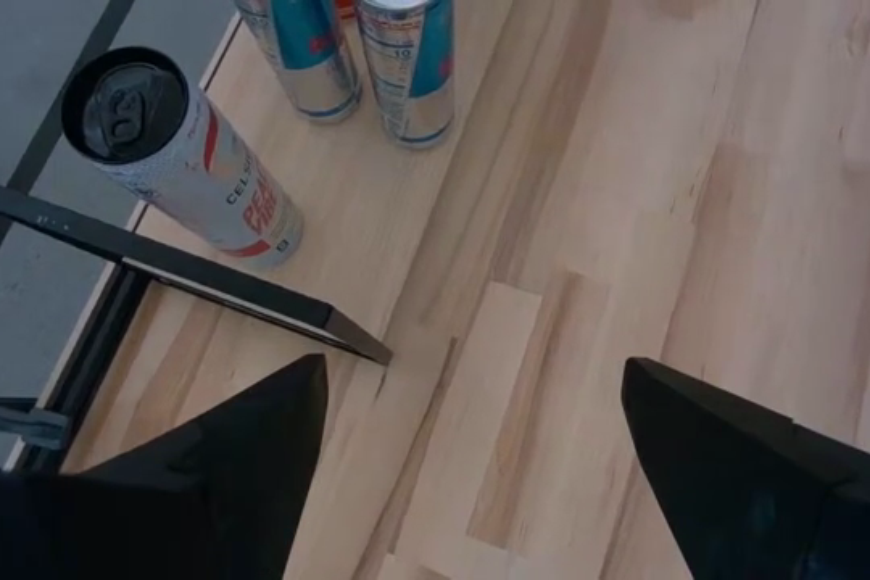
Aiming the tool tip at the white can near (145,126) without moving forward requires 5.2 inches left and 1.9 inches up.
For alignment with the blue can near (426,81), the direction of travel is left.
To bring the fingertips to the blue-tab can near (297,63), the gripper must move 3.9 inches left, 3.1 inches up and 9.6 inches forward.
From the viewpoint of this photo, the white can near (145,126) is 8.4 inches away.
For the jaws to point directly at the blue can near (426,81), the camera frame direction is up.
The remaining forward travel before the fingers are even with the blue can near (426,81) is 8.8 inches.
